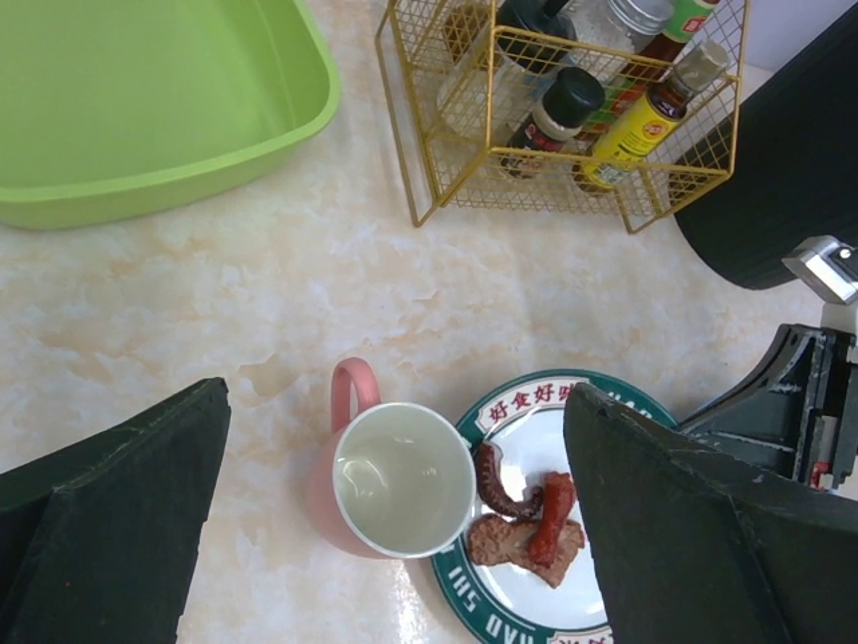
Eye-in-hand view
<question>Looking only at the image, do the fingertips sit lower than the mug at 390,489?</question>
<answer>No.</answer>
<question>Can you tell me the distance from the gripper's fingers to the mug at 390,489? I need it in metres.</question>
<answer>That's about 0.248 m.</answer>
